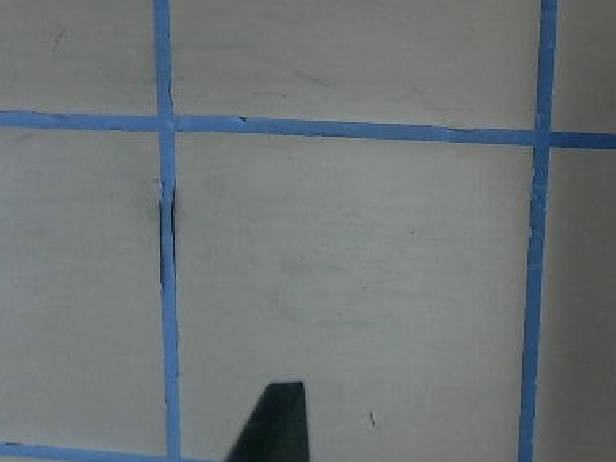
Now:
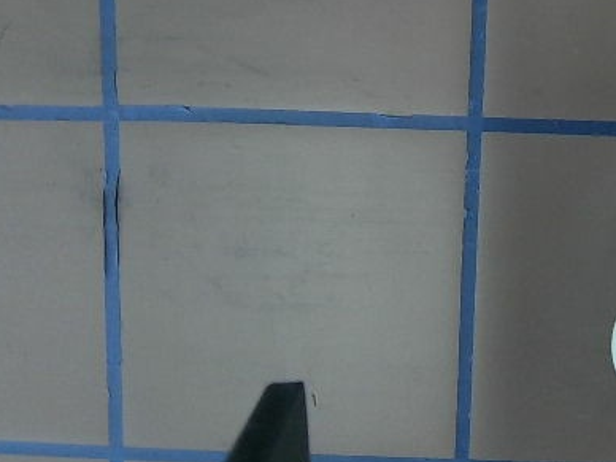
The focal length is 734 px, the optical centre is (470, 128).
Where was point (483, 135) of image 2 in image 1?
[550, 151]
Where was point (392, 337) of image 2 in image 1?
[453, 358]
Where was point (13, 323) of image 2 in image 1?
[72, 332]
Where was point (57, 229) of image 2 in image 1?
[114, 240]
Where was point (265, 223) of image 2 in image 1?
[323, 238]
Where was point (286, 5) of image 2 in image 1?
[344, 12]
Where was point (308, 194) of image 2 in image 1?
[367, 209]
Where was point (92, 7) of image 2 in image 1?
[147, 14]
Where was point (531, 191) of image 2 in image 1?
[601, 210]
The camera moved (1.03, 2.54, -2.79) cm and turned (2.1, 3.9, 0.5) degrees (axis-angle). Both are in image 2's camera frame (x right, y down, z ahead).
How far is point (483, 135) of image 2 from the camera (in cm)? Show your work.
Same point in image 1: (550, 151)
Lens distortion: small
Without the rotation = (550, 151) rotated by (-2.1, -3.9, -0.5) degrees = (500, 177)
Disparity in y = 177 - 135 = 42 px
Pixels from centre = 177 - 128 = 49 px
Depth = (focal length × move down - pixels from centre × move ahead) / disparity = (734 × 2.54 - 49 × (-2.79)) / 42 = (1864.36 - (-136.71)) / 42 = 2001.07 / 42 = 47.6 cm
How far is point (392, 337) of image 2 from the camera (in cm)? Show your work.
Same point in image 1: (453, 358)
Lens distortion: small
Without the rotation = (453, 358) rotated by (-2.1, -3.9, -0.5) degrees = (404, 389)
Disparity in y = 389 - 337 = 52 px
Pixels from centre = 389 - 128 = 261 px
Depth = (focal length × move down - pixels from centre × move ahead) / disparity = (734 × 2.54 - 261 × (-2.79)) / 52 = (1864.36 - (-728.19)) / 52 = 2592.55 / 52 = 49.9 cm
